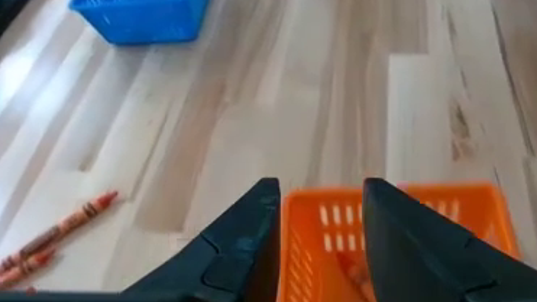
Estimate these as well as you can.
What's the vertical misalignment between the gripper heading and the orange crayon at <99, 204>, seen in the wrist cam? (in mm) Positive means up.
-114
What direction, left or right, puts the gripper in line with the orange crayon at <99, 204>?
left
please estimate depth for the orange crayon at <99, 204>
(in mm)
332
